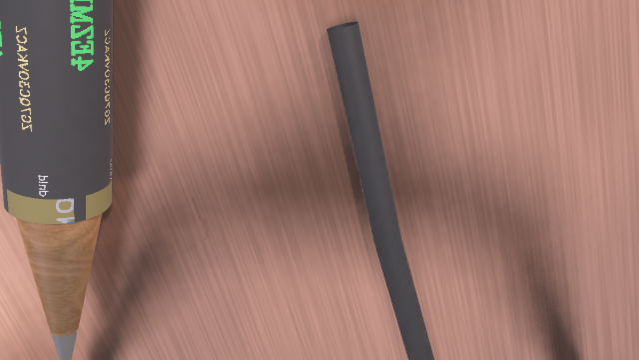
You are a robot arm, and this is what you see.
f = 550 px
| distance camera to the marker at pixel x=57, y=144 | 9.0 cm |
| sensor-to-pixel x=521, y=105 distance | 10.3 cm |
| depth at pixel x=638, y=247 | 11.4 cm |
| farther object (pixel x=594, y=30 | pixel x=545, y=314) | pixel x=545, y=314 |
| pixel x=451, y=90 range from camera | 10.2 cm |
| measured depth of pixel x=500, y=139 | 10.6 cm |
